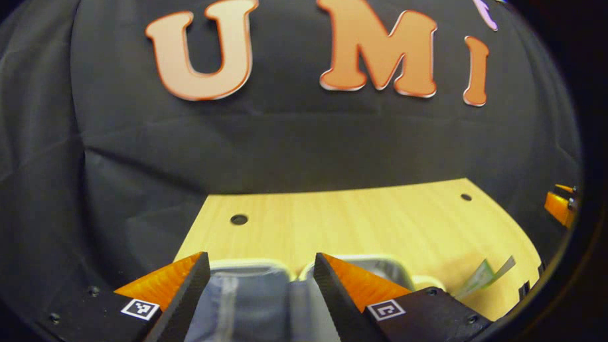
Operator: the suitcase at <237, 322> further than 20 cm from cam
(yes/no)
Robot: Yes
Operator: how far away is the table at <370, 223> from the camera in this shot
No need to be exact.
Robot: About 62 cm
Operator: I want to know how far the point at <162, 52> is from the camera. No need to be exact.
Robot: About 39 cm
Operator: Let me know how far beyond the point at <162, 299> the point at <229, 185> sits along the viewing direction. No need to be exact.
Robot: About 63 cm
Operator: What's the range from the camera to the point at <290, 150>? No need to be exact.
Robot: About 63 cm
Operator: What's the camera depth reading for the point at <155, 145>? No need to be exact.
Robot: About 54 cm
